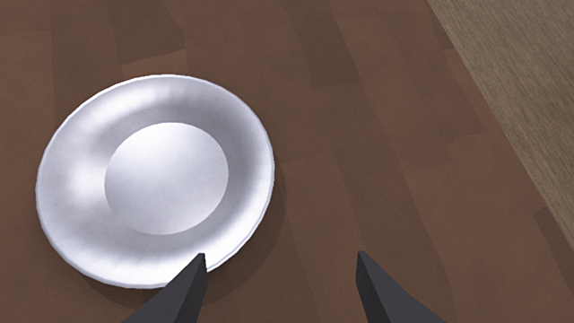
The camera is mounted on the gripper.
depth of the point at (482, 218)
Around 267mm.

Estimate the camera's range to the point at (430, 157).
Approximately 284mm.

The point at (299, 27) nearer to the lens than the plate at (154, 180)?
no

